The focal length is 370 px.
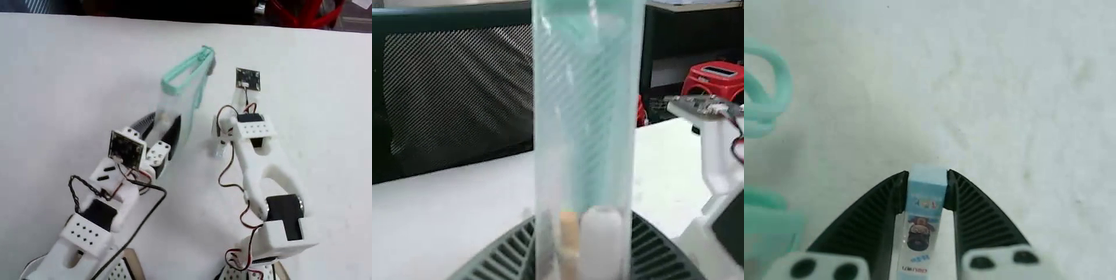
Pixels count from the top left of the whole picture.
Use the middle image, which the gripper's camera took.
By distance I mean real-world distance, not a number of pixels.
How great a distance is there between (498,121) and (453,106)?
8.9 centimetres

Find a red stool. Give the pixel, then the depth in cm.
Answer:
(717, 78), 177.7 cm

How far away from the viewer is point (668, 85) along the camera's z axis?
2.315m

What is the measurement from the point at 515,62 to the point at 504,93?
0.063 m

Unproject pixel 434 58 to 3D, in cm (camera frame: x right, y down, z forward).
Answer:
(-17.2, -11.3, 52.6)

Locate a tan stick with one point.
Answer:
[568,260]

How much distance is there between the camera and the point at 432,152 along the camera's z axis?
0.656 m

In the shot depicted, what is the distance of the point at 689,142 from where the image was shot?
56.6cm

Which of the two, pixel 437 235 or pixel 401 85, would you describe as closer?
pixel 437 235

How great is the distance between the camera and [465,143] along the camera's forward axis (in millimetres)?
660

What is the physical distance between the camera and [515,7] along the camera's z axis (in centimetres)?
50.5

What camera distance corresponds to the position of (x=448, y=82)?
0.570 meters

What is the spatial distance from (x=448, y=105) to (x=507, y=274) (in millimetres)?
535

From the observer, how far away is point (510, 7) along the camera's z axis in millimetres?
504

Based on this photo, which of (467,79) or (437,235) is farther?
(467,79)

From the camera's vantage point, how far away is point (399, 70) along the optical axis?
523 millimetres

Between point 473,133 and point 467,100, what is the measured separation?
7.0 centimetres

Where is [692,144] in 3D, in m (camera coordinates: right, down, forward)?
(0.208, 0.007, 0.556)

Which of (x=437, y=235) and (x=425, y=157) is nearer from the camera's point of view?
(x=437, y=235)
